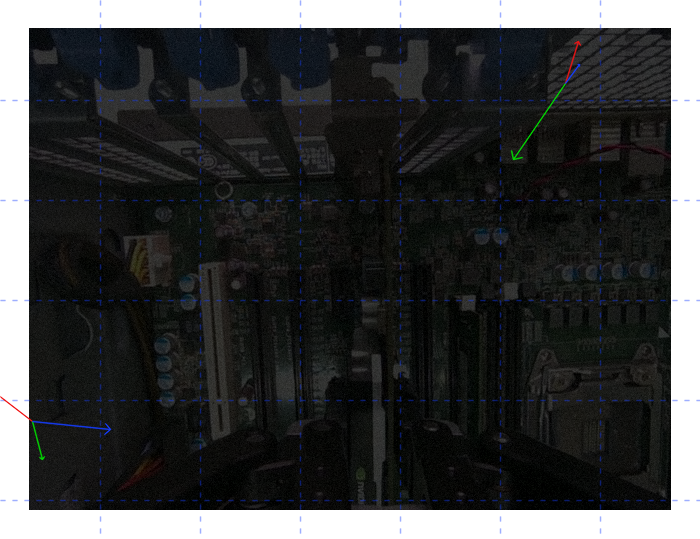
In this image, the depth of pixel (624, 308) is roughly 20.6 centimeters.
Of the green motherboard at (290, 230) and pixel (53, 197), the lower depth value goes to pixel (53, 197).
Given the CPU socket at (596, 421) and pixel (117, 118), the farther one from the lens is the CPU socket at (596, 421).
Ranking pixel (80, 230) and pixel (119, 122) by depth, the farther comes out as pixel (80, 230).
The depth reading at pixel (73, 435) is 14.8 centimeters.
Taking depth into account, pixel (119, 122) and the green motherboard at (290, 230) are 10.7 centimeters apart.
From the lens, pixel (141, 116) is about 9.5 centimeters away.
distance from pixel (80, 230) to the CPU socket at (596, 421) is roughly 26.6 centimeters
